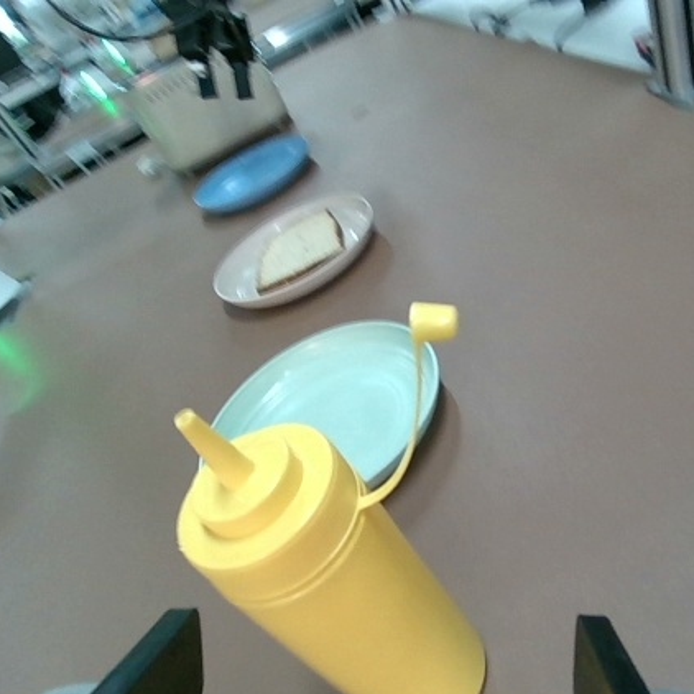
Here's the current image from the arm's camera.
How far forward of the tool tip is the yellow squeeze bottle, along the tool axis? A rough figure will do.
0.04 metres
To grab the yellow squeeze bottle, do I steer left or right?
left
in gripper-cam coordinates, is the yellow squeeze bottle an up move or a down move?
up
